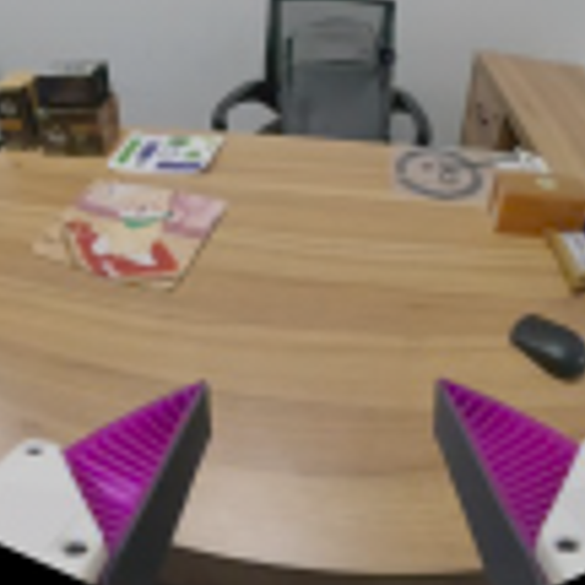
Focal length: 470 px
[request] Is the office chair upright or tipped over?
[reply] The chair is upright.
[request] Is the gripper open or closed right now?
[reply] The gripper is open.
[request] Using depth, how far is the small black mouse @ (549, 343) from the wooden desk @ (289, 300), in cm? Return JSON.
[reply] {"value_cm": 32.3}
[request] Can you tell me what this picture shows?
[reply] A gripper with purple ribbed fingers is held over a wooden desk with a computer mouse, some flat printed items and a few boxes on it, and an office chair stands behind.
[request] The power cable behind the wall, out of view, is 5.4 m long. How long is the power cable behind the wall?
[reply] 5.4 m
